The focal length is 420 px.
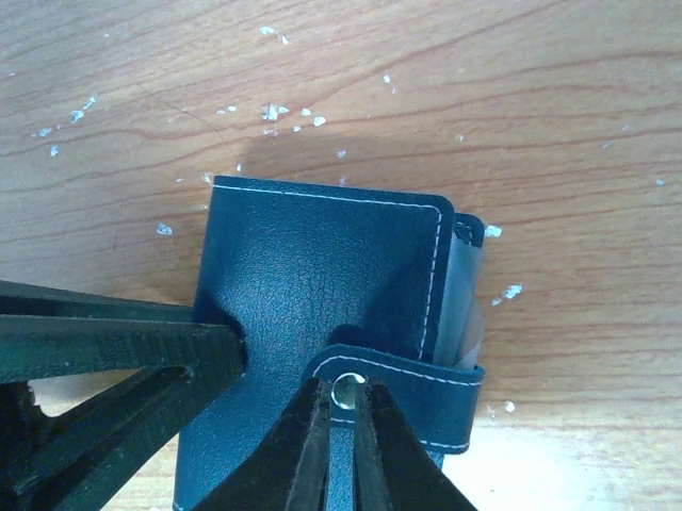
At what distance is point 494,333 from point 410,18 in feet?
0.32

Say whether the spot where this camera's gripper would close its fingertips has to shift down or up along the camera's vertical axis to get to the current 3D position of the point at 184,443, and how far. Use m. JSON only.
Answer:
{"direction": "down", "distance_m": 0.025}

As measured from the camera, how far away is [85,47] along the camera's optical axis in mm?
156

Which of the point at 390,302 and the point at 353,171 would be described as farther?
the point at 353,171

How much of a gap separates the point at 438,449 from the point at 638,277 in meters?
0.07

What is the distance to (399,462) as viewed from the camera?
0.06 metres

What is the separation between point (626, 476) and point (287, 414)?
9.8cm

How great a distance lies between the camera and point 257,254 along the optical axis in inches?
4.65

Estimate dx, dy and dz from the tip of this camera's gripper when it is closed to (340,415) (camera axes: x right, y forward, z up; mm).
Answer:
(-2, 14, -10)

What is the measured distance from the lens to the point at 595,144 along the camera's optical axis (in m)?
0.11

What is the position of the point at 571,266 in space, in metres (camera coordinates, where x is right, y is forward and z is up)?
(0.063, 0.112, -0.004)

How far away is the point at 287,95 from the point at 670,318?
12.6 cm

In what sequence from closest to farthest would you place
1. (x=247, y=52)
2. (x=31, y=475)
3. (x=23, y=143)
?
(x=31, y=475) → (x=247, y=52) → (x=23, y=143)

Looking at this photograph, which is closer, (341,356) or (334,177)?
(341,356)

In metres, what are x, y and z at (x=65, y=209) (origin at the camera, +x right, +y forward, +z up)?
(-0.106, 0.159, 0.017)

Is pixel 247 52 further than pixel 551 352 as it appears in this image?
Yes

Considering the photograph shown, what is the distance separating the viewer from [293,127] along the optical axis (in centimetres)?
13.4

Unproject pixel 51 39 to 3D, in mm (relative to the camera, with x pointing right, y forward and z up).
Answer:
(-113, 161, 83)

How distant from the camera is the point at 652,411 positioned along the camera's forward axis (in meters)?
0.11

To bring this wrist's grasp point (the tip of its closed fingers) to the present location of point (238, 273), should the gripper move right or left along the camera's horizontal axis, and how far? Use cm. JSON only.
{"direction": "left", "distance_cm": 3.1}

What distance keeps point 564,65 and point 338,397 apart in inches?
4.27

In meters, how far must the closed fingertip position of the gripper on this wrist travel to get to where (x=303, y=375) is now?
0.02

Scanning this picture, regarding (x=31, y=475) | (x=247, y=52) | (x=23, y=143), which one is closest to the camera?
(x=31, y=475)

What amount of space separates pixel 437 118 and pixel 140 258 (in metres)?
0.11

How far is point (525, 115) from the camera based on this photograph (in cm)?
11.5

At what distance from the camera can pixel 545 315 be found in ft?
0.37

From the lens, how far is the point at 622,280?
10.9cm
